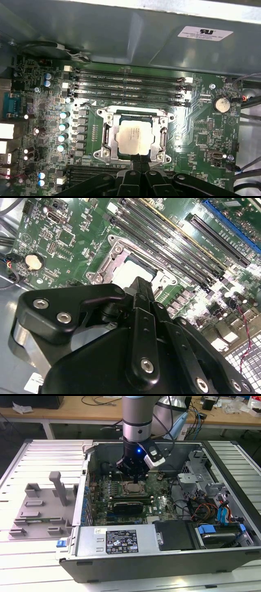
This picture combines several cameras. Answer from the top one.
- How much is the width of the coin battery located at (222, 105)?
- ~2.4 cm
- how far away is the coin battery located at (222, 105) from the camera in this shot
- ~21.5 cm
